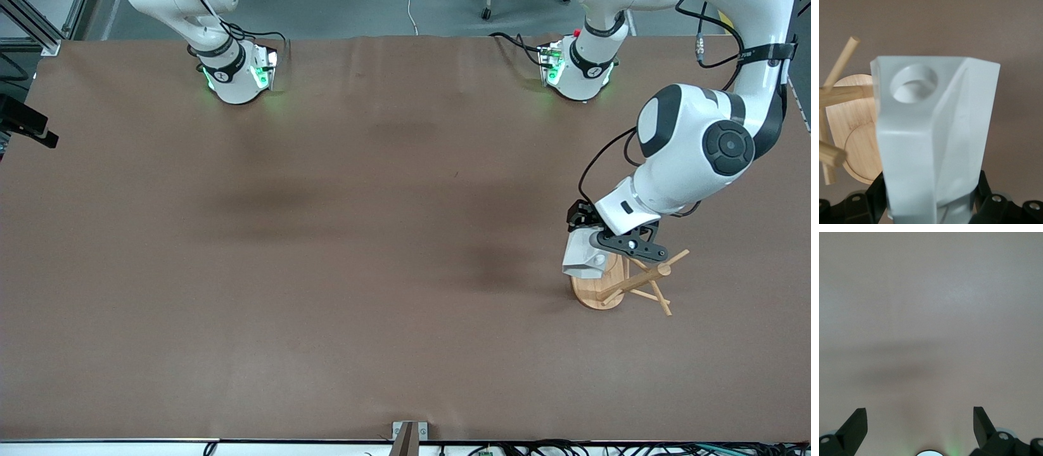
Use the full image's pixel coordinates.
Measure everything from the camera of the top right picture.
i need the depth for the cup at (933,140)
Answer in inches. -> 4.0
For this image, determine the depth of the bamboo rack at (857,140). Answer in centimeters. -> 38.1
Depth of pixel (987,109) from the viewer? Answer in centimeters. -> 14.4
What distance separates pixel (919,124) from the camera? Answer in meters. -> 0.099
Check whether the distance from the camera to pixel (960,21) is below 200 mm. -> No
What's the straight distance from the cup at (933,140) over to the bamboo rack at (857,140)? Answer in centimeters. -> 31.4
